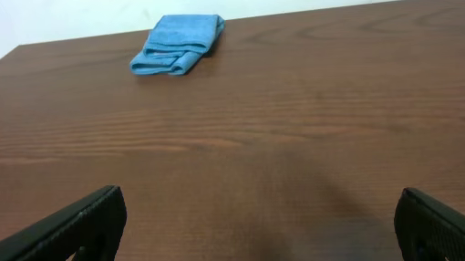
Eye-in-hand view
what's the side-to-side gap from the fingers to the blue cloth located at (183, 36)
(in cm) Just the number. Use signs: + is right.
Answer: -12.2
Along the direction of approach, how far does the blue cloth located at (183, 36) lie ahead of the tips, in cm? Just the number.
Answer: 41.0
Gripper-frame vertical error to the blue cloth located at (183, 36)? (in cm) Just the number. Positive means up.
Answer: -5.2
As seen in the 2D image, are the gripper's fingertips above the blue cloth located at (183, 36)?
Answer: no
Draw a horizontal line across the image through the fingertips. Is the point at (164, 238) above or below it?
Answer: below
